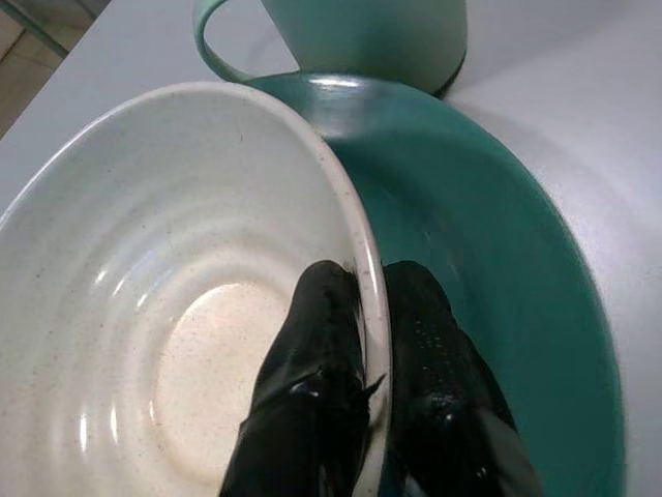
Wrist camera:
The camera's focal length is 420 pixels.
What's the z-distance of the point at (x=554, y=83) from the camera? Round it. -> Approximately 14 cm.
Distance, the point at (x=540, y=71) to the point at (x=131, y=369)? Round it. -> Approximately 18 cm.
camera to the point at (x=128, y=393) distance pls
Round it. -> Approximately 14 cm.
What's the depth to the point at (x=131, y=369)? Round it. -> Approximately 15 cm.
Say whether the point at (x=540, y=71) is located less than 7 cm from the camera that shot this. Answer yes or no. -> No.
